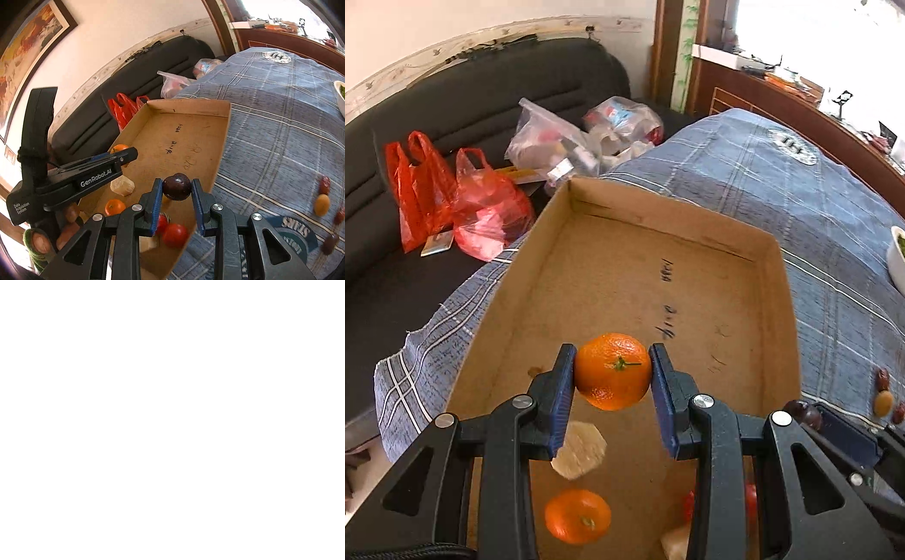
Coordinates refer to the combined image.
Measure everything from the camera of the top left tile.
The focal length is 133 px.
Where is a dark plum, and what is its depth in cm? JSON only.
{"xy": [177, 186], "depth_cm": 11.1}
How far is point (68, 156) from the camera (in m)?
1.011
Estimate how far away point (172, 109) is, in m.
0.292
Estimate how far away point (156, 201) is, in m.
0.088
